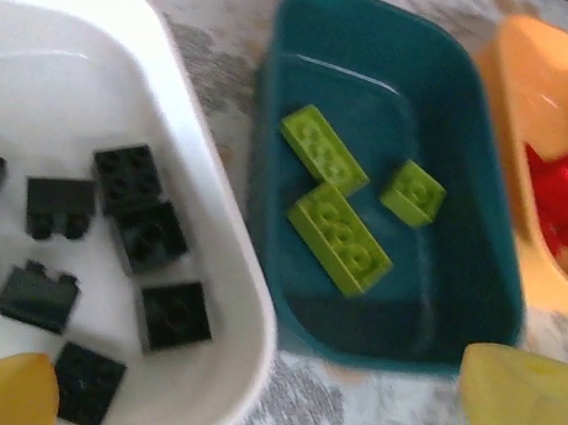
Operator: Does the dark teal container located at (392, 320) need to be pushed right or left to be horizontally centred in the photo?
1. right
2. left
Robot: 2
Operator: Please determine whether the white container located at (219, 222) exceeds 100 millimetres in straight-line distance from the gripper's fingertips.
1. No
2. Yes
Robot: 2
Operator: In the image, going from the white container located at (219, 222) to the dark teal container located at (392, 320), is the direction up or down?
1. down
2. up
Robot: 1
